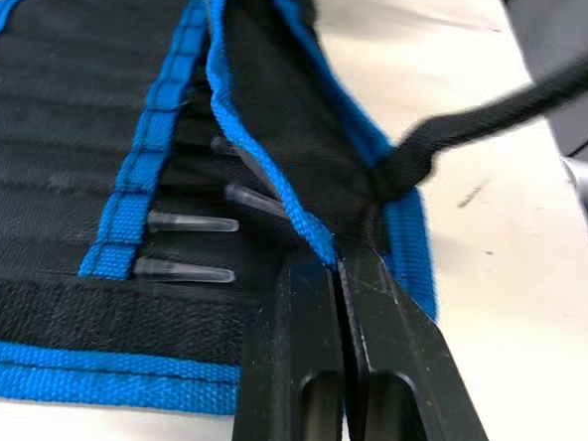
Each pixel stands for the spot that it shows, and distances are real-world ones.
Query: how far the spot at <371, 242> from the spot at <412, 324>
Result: approx. 51 mm
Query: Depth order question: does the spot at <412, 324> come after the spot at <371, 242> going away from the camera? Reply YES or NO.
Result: NO
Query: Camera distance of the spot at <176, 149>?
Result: approx. 128 mm
